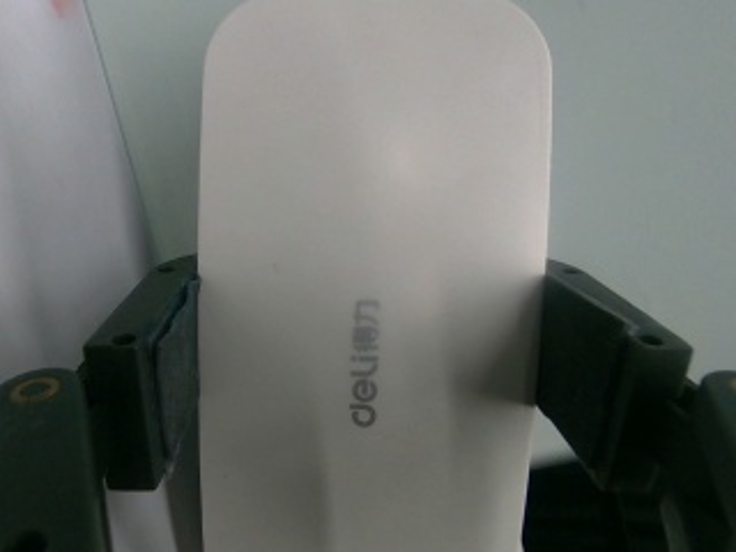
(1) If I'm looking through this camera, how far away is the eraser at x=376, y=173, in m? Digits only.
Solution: 0.09
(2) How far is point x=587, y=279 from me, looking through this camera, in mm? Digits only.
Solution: 93
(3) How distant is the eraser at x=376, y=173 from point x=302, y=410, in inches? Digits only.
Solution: 2
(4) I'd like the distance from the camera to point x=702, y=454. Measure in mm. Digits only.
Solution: 66
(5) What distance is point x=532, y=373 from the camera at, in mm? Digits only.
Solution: 93
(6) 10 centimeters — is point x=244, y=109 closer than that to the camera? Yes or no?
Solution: yes
